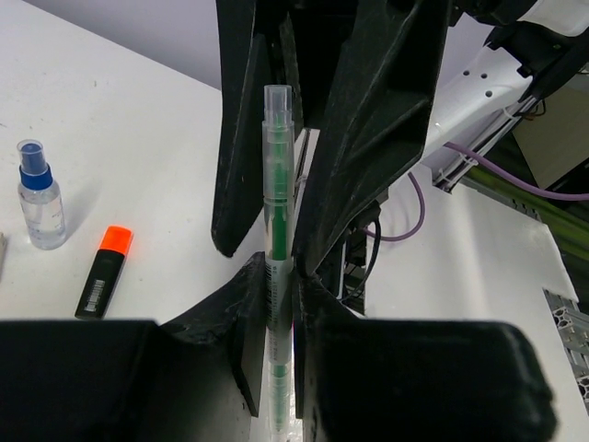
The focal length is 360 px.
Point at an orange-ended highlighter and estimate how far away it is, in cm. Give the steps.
Pixel: (101, 283)
Edge pixels: (90, 269), (117, 278)
Size in pixels = √((117 − 90)² + (278 − 269)²) = 28 px
Real size ≈ 2.7 cm
Depth = focal length × real size ÷ size in pixels = 360 × 2.7 ÷ 28 = 34.7 cm
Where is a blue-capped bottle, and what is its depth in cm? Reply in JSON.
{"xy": [40, 193], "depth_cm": 31.0}
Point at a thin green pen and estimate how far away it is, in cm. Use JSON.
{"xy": [277, 126], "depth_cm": 10.8}
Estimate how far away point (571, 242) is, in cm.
246.0
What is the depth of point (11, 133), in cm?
43.4
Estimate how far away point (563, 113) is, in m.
2.905
